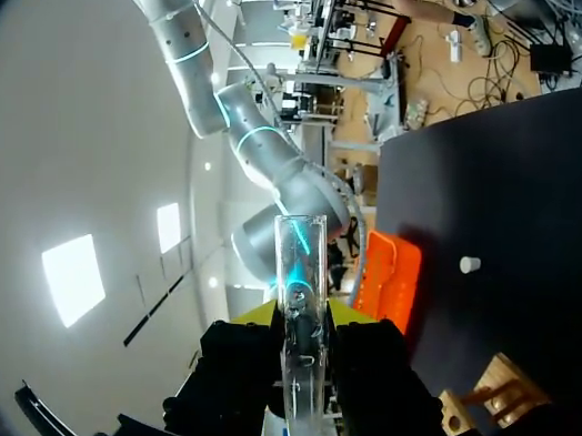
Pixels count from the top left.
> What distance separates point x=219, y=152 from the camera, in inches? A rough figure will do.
194 in
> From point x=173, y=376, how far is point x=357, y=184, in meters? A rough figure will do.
3.55 m
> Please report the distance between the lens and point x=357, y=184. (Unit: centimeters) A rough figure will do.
228 cm
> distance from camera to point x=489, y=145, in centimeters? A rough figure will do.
22 cm
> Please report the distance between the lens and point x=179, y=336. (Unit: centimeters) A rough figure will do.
299 cm
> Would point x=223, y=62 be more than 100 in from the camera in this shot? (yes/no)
Yes
